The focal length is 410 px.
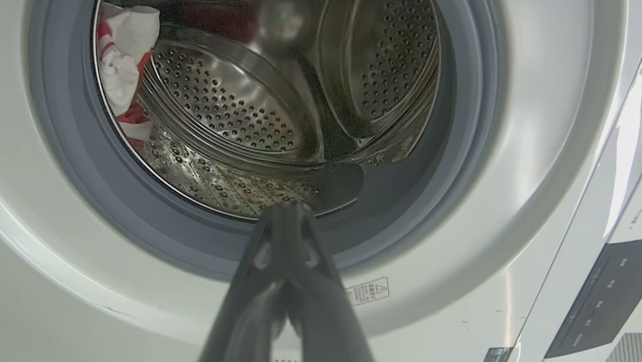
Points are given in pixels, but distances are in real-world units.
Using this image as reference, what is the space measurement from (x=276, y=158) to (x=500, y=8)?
0.54 meters

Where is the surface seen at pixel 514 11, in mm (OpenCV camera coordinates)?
(126, -111, 278)

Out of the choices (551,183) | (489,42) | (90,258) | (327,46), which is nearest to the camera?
(489,42)

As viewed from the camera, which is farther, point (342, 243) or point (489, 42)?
point (342, 243)

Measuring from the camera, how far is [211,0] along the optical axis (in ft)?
2.04

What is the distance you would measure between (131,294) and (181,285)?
0.173 feet

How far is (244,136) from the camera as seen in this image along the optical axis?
746mm

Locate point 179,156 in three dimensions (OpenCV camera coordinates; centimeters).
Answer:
(-23.4, -4.0, 66.5)

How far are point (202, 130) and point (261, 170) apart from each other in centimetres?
12.6

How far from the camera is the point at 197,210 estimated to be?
0.42 metres

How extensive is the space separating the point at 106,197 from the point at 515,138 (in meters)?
0.34

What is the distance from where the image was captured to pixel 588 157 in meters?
0.31

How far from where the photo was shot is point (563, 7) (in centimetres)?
27.6

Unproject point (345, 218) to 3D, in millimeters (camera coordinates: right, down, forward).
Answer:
(25, 39, 422)

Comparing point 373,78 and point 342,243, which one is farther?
point 373,78

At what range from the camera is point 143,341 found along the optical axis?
0.41m

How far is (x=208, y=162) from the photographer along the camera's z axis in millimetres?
710

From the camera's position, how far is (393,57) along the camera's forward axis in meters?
0.67

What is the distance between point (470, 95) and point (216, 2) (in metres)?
0.47

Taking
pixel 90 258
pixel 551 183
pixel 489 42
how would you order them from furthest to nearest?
pixel 90 258 → pixel 551 183 → pixel 489 42

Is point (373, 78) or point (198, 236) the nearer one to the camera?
point (198, 236)

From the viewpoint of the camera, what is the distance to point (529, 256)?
14.21 inches

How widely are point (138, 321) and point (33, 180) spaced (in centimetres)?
16.8
